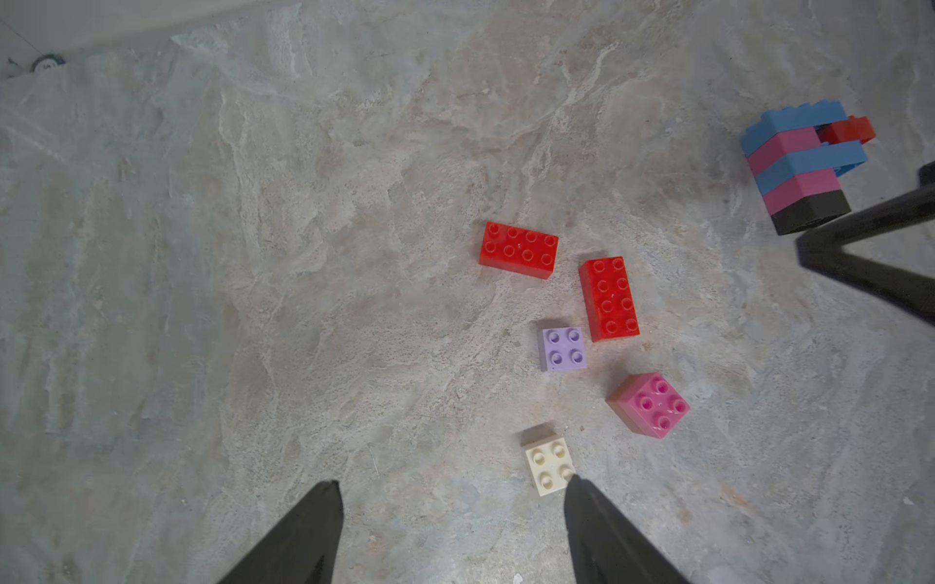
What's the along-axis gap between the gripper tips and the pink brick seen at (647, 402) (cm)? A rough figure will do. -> 12 cm.
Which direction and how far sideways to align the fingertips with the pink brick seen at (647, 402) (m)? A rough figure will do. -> 0.14 m right.
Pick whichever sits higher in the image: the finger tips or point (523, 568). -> The finger tips.
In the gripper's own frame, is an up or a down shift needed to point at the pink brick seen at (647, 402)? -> Down.
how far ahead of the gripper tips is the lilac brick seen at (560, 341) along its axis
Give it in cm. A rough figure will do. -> 15 cm.
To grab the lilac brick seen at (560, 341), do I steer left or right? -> Right.
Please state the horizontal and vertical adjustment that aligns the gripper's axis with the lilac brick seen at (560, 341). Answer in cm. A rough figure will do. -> 8 cm right, 5 cm down.
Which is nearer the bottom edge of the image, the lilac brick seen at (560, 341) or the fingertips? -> The fingertips.
